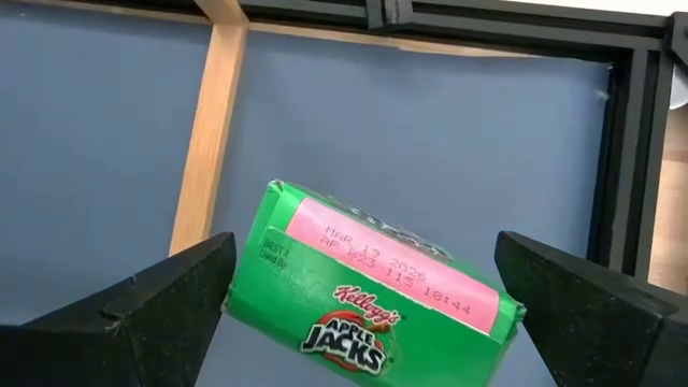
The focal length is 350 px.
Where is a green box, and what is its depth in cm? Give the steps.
Position in the image: (347, 288)
Opposite edges: (247, 239), (498, 365)
Size in pixels = sqrt((498 - 247)**2 + (365 - 239)**2) = 281 px
Actual size ~ 6.7 cm
Depth = focal length * actual size / size in pixels = 350 * 6.7 / 281 = 8.3 cm
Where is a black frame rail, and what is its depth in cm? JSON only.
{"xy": [636, 42], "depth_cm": 18.7}
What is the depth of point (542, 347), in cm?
8.8
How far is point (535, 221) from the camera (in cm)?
20.0
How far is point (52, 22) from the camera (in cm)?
24.1
